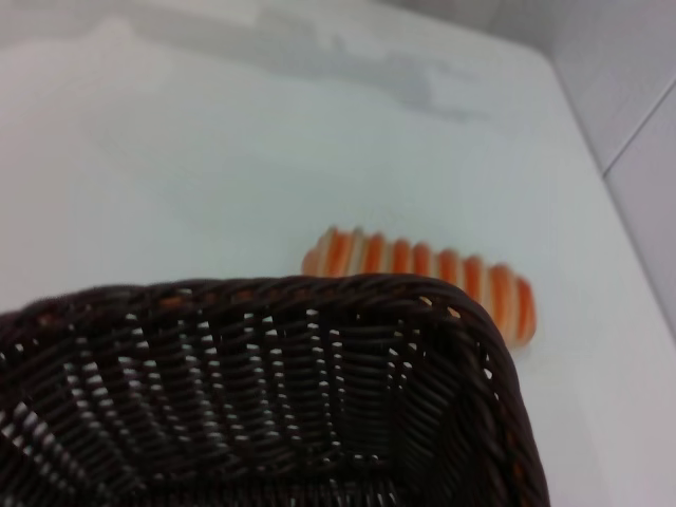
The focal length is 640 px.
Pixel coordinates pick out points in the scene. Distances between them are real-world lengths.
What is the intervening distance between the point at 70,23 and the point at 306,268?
290 mm

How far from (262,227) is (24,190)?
0.142 metres

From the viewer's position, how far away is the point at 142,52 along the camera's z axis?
507 millimetres

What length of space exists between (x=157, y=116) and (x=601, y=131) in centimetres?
40.8

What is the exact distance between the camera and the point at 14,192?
377mm

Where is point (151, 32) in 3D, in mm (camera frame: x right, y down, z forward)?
(-159, -183, 529)

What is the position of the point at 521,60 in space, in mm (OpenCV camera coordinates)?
(195, -215, 714)

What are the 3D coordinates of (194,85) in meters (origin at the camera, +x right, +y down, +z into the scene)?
(-0.117, -0.132, 0.500)

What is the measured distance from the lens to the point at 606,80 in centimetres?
61.9

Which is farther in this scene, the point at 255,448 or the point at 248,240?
the point at 248,240

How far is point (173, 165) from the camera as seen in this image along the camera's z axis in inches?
17.08

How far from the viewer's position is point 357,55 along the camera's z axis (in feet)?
2.002

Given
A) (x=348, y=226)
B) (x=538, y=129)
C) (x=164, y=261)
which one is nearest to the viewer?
(x=164, y=261)

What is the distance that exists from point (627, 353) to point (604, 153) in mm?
227

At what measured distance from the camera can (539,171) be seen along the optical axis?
1.882 feet

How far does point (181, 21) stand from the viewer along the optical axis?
55.4cm

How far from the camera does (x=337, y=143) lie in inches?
20.03

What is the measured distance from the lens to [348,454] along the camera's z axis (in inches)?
12.85

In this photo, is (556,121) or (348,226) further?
(556,121)

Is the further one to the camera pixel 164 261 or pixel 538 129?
pixel 538 129

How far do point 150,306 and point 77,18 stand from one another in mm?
360

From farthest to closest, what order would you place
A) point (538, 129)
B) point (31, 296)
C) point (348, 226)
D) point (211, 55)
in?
point (538, 129), point (211, 55), point (348, 226), point (31, 296)

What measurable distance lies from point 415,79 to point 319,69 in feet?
0.324
